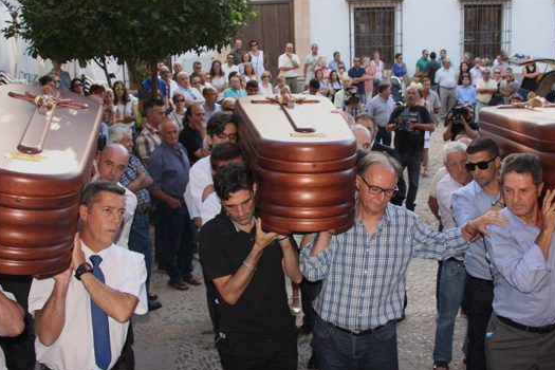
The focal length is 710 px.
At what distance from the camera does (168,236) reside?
24.0 feet

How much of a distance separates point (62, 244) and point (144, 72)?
11267 mm

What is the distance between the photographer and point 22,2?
267 inches

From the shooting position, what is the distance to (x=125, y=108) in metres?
11.1

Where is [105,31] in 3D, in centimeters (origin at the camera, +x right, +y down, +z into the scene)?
(-155, -138, 646)

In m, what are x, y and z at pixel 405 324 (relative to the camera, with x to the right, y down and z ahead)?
(1.13, 1.22, 6.25)

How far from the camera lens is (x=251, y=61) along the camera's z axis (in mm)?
16842

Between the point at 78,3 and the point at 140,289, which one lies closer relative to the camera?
the point at 140,289

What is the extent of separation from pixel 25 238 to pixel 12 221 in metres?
0.09

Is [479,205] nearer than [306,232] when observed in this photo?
No

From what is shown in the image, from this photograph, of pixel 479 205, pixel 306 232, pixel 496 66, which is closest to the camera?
pixel 306 232

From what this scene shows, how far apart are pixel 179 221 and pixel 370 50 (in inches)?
593

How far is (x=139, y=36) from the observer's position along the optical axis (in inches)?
261

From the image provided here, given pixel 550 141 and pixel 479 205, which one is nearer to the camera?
pixel 550 141

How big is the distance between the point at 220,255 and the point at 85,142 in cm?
90

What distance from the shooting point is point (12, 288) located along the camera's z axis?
4.68 m

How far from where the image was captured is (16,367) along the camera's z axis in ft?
16.5

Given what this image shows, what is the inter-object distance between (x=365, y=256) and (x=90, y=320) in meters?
1.40

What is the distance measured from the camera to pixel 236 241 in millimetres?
3700

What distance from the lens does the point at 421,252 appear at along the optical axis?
3.85 metres

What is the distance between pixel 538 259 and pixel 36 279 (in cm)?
242

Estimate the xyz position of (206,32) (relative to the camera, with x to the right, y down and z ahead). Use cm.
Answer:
(-68, -148, 692)

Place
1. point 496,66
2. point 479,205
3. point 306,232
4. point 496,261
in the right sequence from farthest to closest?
point 496,66
point 479,205
point 496,261
point 306,232
